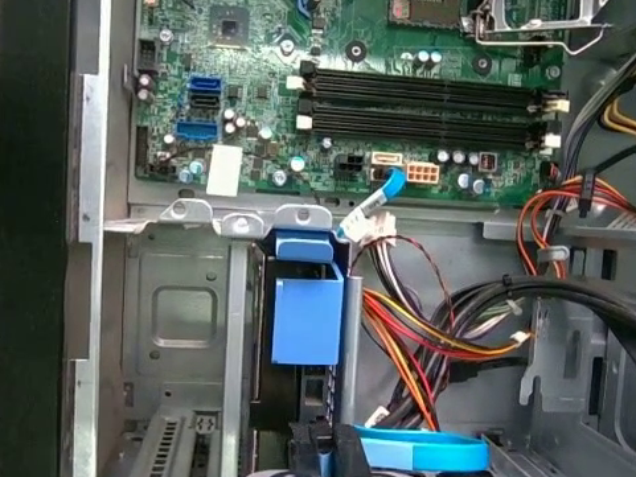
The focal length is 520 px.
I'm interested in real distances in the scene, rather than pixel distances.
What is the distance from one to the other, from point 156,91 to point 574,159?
0.242 metres

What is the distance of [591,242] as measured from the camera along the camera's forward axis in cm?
28.2

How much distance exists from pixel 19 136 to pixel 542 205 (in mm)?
280

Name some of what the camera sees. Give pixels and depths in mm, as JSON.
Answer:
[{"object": "board", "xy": [397, 38], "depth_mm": 301}, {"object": "disk", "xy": [307, 319], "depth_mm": 157}]

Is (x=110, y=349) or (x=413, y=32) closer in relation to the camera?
(x=110, y=349)

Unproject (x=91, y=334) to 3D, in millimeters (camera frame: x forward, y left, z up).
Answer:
(140, 62, -26)

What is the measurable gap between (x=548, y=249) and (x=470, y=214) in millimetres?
50

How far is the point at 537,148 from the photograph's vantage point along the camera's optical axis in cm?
31.4

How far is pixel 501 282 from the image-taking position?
280 millimetres

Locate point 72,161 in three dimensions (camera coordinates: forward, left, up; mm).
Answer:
(133, 64, 20)

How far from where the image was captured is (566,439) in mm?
299

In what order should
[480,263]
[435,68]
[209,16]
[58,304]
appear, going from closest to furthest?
[58,304] < [209,16] < [435,68] < [480,263]

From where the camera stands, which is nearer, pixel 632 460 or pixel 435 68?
pixel 632 460

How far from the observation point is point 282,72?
292 mm

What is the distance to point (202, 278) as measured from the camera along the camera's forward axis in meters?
0.305

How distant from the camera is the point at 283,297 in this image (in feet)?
0.511

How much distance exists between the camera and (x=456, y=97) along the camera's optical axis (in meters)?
0.302

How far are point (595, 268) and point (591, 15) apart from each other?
0.486 feet
